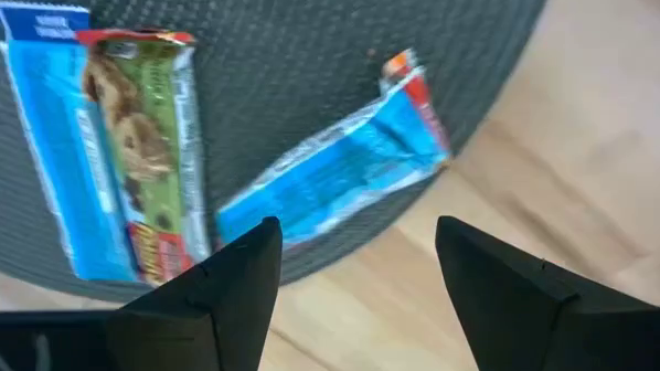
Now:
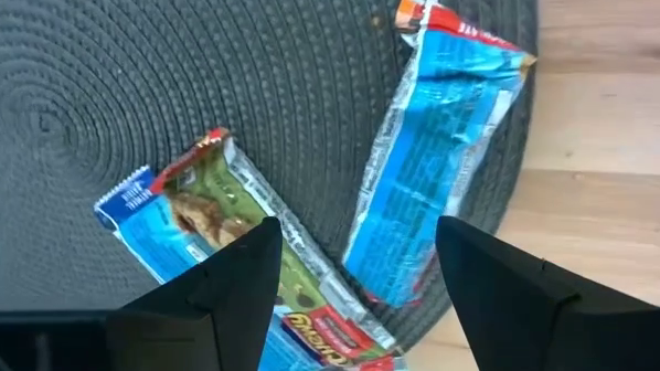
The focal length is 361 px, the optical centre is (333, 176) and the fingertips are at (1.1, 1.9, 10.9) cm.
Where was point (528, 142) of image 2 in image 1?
[408, 211]
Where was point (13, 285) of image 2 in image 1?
out of view
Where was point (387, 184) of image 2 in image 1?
[294, 177]
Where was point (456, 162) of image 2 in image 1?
[355, 195]
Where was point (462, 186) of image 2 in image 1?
[347, 213]
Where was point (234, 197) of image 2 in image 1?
[160, 99]
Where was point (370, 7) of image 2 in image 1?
[375, 38]
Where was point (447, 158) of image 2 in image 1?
[350, 188]
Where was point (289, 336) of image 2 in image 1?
[125, 240]
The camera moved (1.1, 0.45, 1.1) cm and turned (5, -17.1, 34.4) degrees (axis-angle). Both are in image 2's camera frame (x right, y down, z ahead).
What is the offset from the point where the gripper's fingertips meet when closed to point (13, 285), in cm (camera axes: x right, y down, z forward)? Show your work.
In image 1: out of view, so can't triangulate
Depth ≈ 20.3 cm
Right of the camera ≈ -18.3 cm
Down from the camera ≈ 6.2 cm
From the fingertips = (right, down, depth) - fingertips = (-18.3, 6.2, 20.3) - (1.1, 1.9, 10.9) = (-19.4, 4.3, 9.4) cm
If I closed now, would that point be between the fingertips? no
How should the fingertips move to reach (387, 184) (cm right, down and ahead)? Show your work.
In image 1: (294, 177)
Lens distortion: small
Corrected for the turn = (294, 177) rotated by (-5, 17.1, -34.4) degrees = (413, 197)
Parallax in x = 413 - 387 = 26 px
Pixels from centre = 413 - 333 = 80 px
Depth = (focal length × move right - pixels from centre × move ahead) / parallax = (361 × 1.1 - 80 × 1.1) / 26 = (397.1 - 88) / 26 = 309.1 / 26 = 11.9 cm
Right of the camera = (x - centre x) × depth / focal length = (387 - 333) × 11.9 / 361 = 1.8 cm
Down from the camera = (y - centre y) × depth / focal length = (184 - 176) × 11.9 / 361 = 0.3 cm
From the fingertips = (right, down, depth) - fingertips = (1.8, 0.3, 11.9) - (1.1, 1.9, 10.9) = (0.7, -1.6, 1.0) cm
If I closed now, would that point be between the fingertips? maybe
